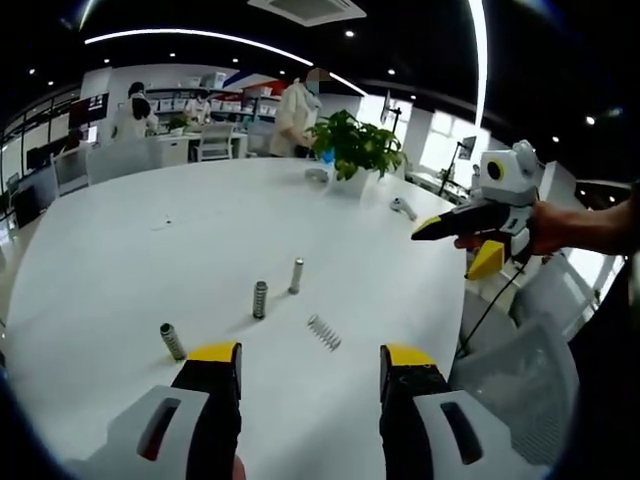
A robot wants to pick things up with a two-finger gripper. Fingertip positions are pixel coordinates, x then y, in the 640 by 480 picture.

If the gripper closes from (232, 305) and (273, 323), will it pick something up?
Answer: No

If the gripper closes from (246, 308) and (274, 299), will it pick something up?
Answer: Yes

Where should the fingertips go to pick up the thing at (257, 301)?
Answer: [[243, 309], [275, 296]]

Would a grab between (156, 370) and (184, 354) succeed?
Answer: No

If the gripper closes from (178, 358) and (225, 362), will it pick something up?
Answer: No

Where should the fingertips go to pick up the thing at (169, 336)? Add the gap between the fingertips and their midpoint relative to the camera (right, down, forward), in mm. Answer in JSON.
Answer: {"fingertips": [[160, 352], [189, 337]], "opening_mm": 38, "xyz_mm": [-143, 98, 165]}

